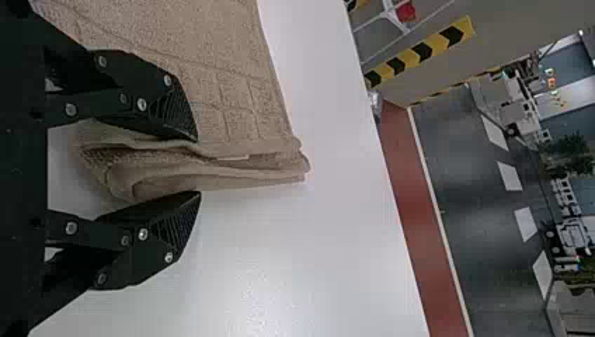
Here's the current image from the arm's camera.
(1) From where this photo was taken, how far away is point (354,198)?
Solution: Approximately 34.5 centimetres.
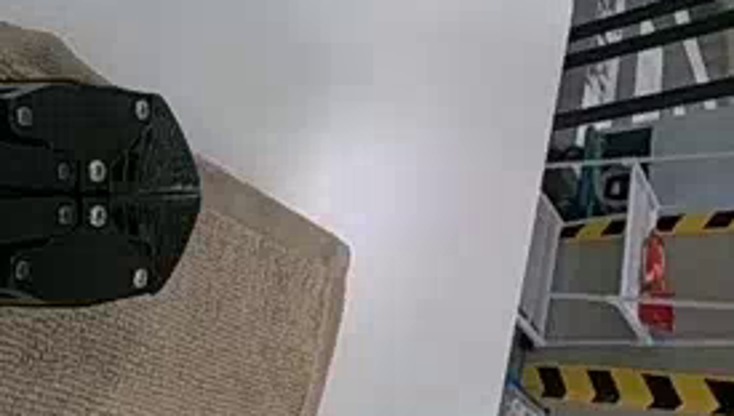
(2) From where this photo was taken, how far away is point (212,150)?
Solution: Approximately 26.3 centimetres.
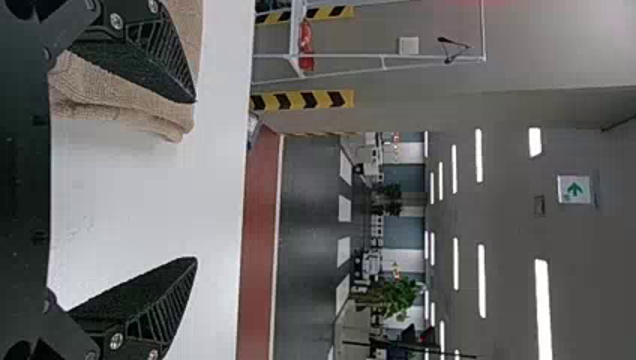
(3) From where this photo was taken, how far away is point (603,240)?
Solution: Approximately 254.3 centimetres.
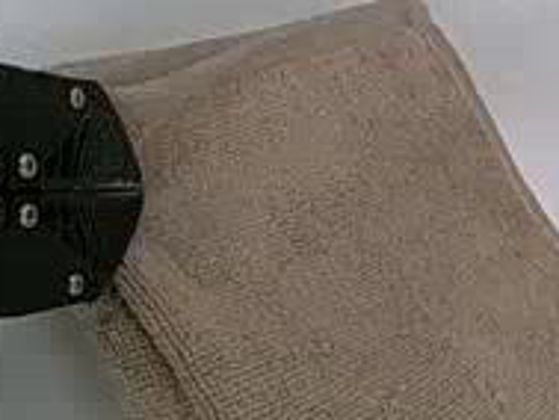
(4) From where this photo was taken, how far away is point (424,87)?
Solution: Approximately 29.0 centimetres.
